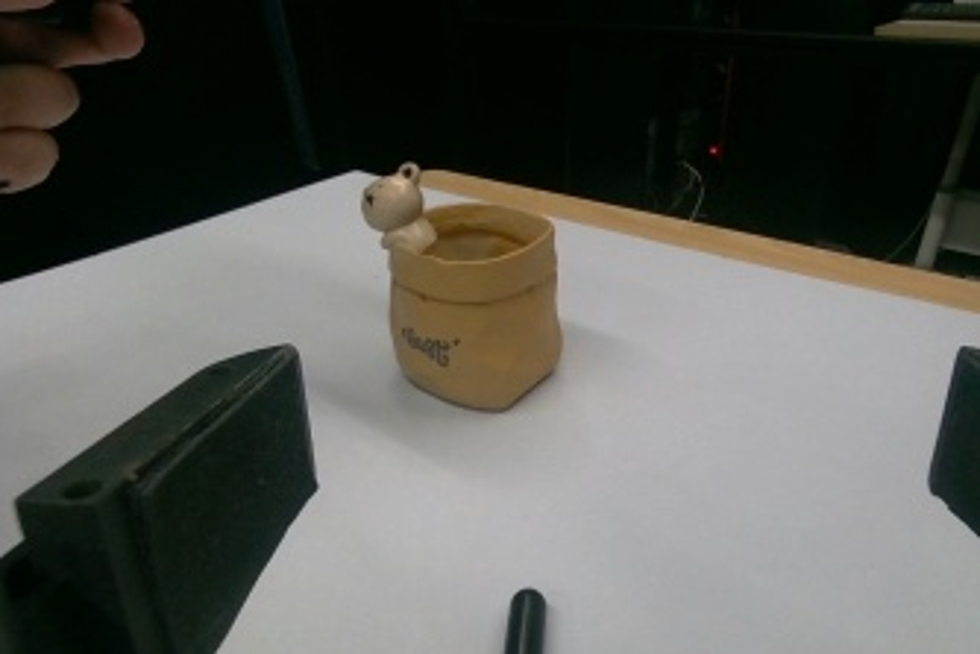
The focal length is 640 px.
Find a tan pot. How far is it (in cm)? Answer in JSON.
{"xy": [470, 309], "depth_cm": 27.0}
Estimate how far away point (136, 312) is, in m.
0.393
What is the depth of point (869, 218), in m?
1.670
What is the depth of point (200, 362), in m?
0.344
